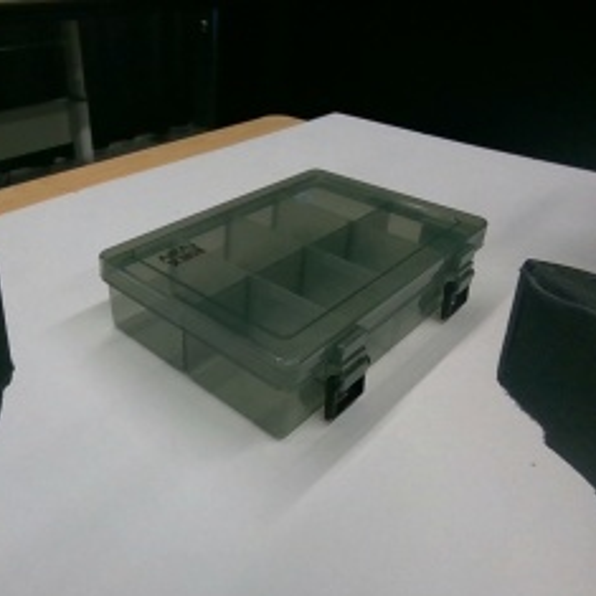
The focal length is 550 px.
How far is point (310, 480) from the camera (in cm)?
23.0
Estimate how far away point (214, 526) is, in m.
0.212
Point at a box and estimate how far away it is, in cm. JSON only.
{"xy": [272, 290], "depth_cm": 28.1}
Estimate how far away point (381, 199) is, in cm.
37.0
